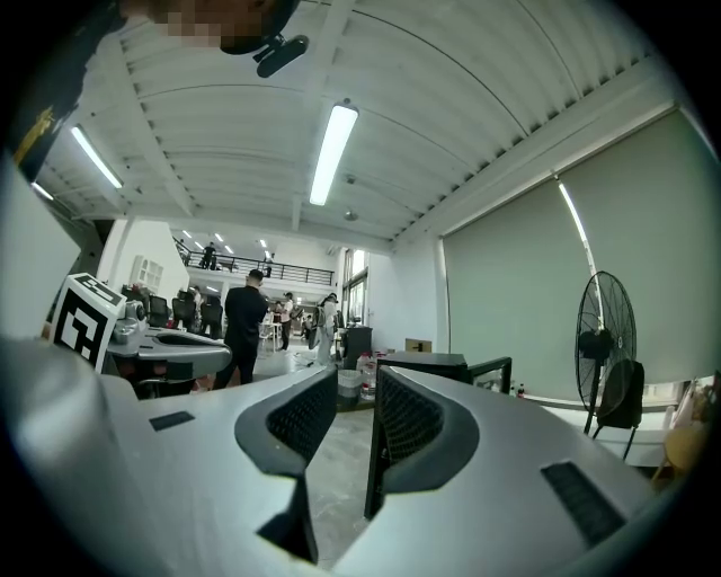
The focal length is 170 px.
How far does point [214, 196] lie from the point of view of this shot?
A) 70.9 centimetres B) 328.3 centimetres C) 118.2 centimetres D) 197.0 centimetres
D
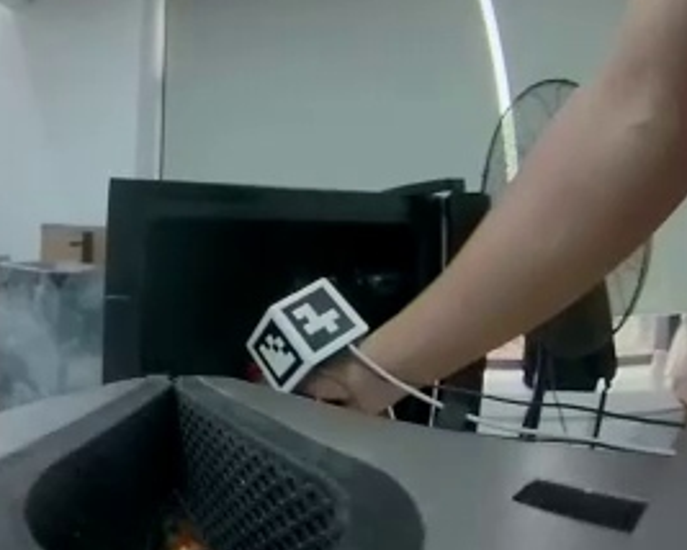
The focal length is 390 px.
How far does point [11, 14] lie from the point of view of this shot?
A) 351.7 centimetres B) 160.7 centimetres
B
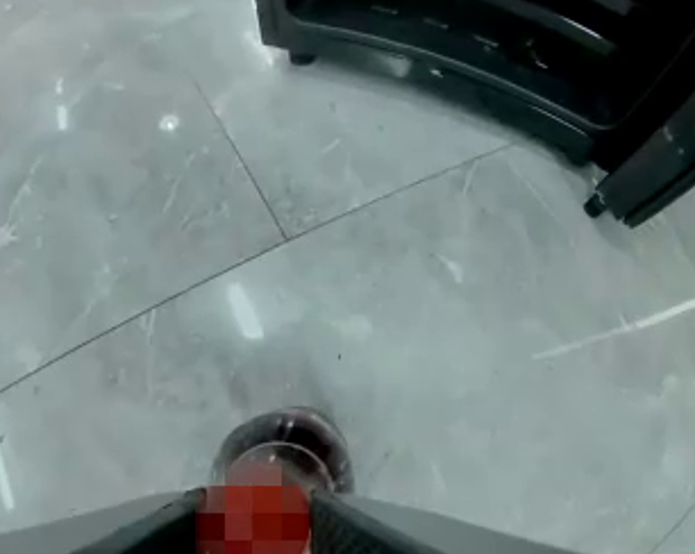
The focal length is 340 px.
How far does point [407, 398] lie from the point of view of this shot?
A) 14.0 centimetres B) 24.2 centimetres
B
